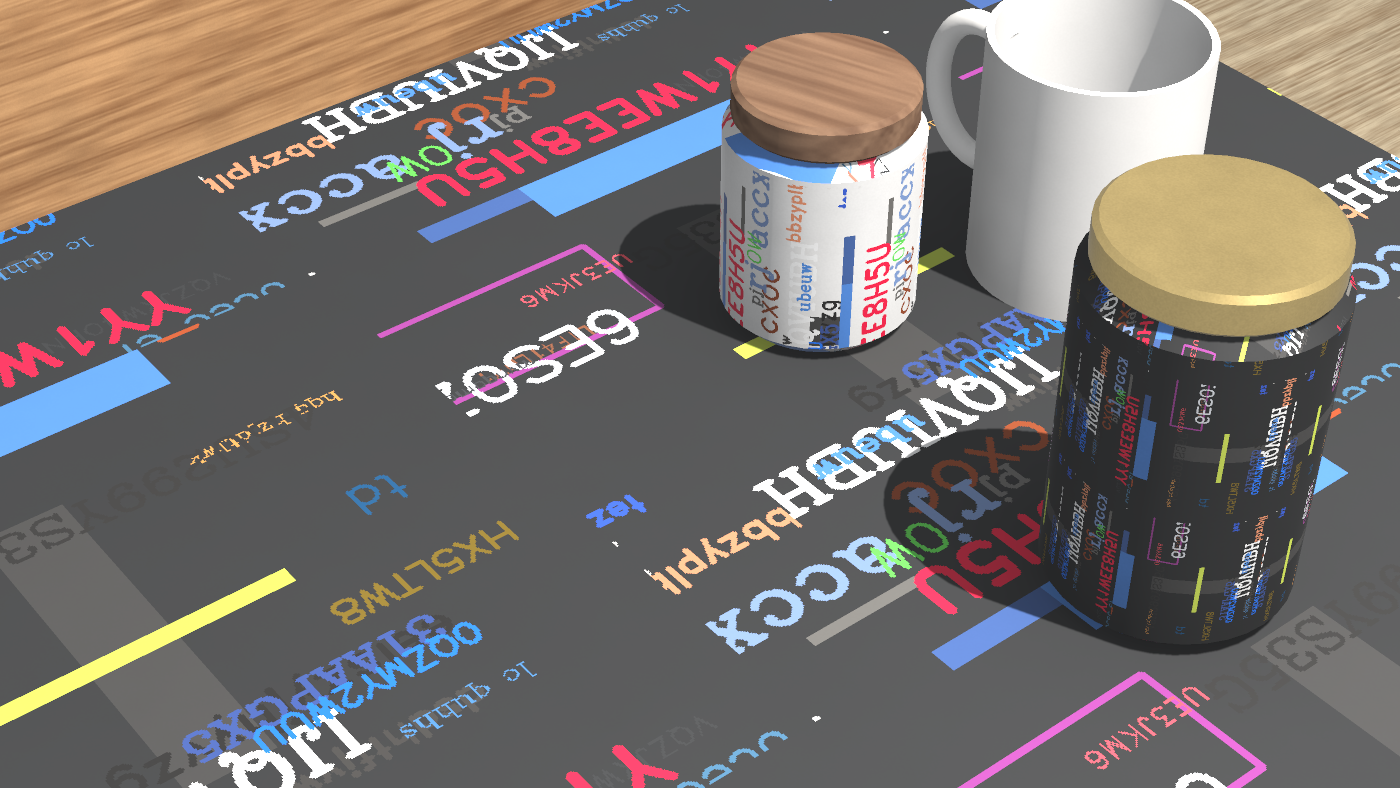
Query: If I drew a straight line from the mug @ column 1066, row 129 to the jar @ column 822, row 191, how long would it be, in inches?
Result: 3.7 in
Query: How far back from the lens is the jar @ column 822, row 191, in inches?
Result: 33.4 in
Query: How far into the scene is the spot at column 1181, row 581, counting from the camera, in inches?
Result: 29.7 in
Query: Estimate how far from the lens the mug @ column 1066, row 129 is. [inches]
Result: 34.0 in
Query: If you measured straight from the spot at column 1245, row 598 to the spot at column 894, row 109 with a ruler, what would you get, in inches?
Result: 8.4 in
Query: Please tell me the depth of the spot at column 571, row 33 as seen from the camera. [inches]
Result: 42.6 in
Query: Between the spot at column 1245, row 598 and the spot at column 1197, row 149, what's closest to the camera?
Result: the spot at column 1245, row 598
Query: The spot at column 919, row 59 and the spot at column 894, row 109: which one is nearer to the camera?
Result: the spot at column 894, row 109
